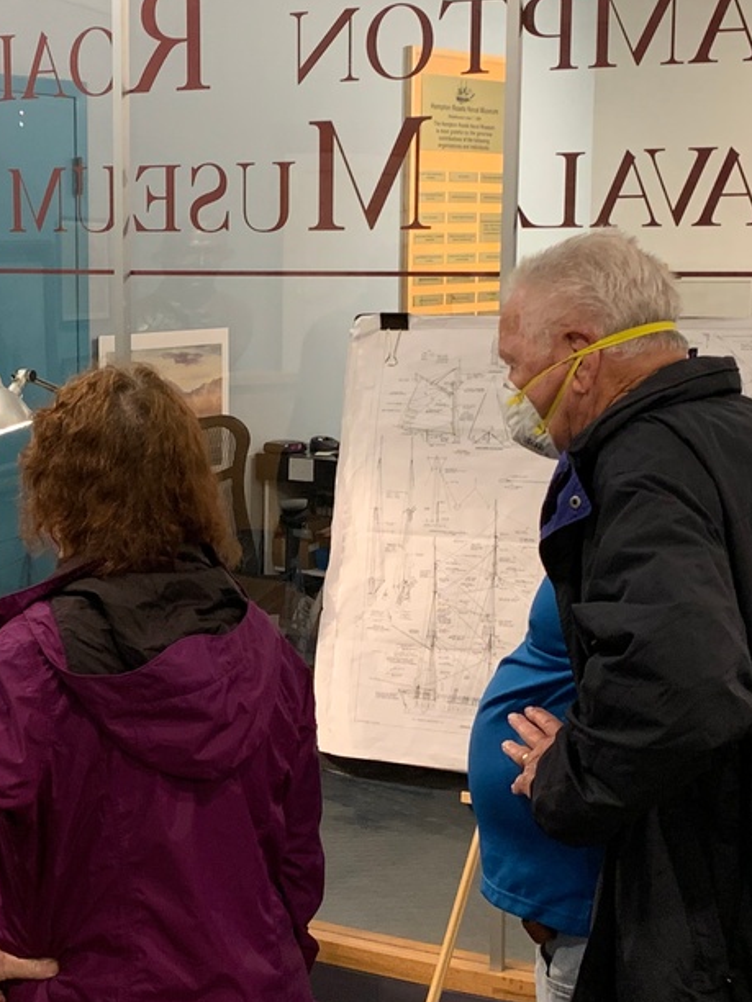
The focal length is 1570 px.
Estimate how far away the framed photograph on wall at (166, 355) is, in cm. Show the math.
Edges: (95, 362), (229, 361)
True span ≈ 30.2 cm
Span in the image = √((229 − 95)² + (362 − 361)²) = 134 px
Depth = focal length × true span ÷ span in the image = 1570 × 30.2 ÷ 134 = 353.8 cm
